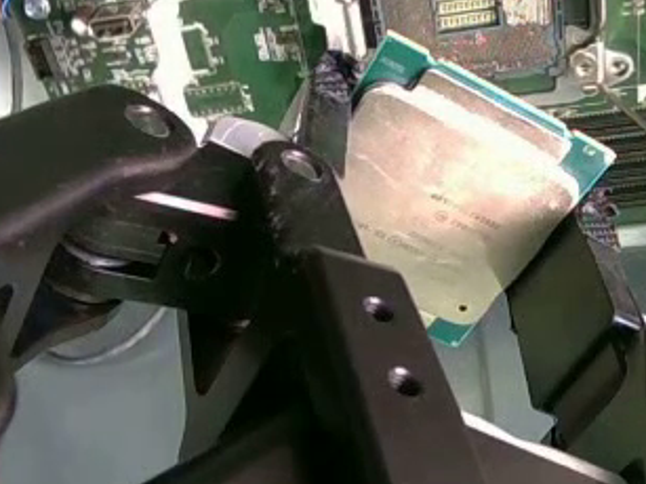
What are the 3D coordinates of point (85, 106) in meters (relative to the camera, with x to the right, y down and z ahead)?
(-0.029, -0.017, 0.104)

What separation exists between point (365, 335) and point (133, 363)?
0.733ft

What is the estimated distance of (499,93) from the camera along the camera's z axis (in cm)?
13.6

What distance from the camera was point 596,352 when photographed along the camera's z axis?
0.415ft

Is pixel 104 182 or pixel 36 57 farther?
pixel 36 57

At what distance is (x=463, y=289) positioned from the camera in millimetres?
154

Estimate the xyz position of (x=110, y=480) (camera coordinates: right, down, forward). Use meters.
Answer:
(-0.062, 0.070, 0.249)

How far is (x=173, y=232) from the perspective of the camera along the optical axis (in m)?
0.112

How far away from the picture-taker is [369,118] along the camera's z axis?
0.445ft

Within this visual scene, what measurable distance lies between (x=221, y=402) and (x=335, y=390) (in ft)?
0.099

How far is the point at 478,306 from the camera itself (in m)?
0.156

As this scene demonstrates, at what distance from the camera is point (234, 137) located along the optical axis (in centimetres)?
12.5

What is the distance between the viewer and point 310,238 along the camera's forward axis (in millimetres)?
103

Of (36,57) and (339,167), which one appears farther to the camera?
(36,57)

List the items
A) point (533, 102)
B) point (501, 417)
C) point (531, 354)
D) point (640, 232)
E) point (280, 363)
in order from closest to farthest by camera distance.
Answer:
point (280, 363), point (531, 354), point (501, 417), point (533, 102), point (640, 232)

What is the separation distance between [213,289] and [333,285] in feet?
0.100

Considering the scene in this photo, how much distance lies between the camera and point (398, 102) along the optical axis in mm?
133

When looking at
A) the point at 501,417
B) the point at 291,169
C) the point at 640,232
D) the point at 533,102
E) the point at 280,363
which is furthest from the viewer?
the point at 640,232

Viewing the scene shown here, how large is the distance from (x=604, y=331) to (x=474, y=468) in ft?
0.192

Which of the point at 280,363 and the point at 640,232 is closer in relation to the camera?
the point at 280,363

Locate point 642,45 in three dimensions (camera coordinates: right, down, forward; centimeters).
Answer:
(10.3, -6.3, 25.8)

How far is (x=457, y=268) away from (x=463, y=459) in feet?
0.258

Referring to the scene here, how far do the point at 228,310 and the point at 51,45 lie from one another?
7.55 inches
